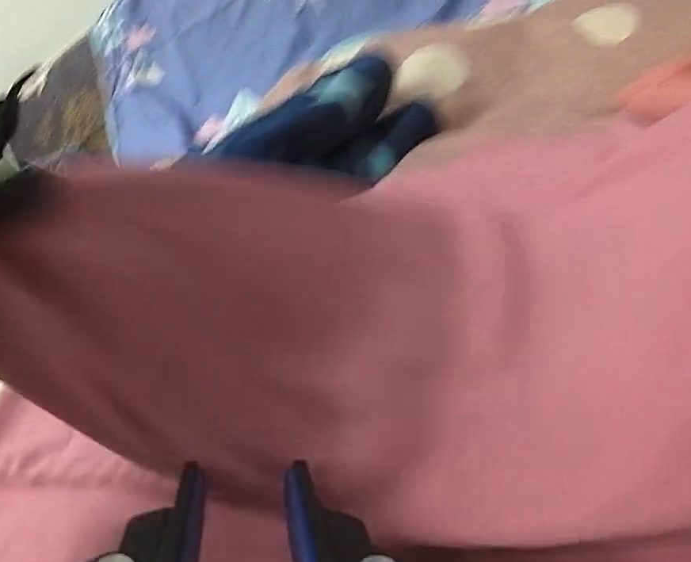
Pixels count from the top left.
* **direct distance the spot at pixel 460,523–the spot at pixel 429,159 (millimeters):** 255
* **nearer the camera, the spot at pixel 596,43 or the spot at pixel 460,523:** spot at pixel 460,523
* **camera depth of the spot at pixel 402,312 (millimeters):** 139
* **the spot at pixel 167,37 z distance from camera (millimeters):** 933
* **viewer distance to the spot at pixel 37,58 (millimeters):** 1173
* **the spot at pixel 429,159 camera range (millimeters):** 317
